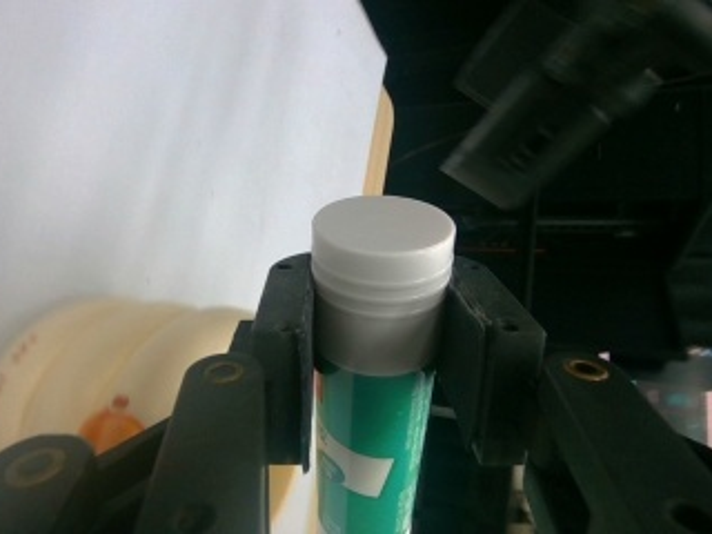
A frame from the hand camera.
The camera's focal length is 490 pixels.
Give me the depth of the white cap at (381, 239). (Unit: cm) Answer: 8.7 centimetres
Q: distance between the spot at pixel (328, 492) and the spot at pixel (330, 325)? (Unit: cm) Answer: 5.4 centimetres
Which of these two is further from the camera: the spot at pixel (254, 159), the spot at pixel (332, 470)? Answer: the spot at pixel (254, 159)
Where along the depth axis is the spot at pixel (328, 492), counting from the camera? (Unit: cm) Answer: 12.1 centimetres
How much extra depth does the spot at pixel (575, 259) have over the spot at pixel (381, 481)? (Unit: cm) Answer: 164.3 centimetres
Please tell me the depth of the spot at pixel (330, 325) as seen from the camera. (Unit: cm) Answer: 9.2 centimetres
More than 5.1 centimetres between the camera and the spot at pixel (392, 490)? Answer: yes
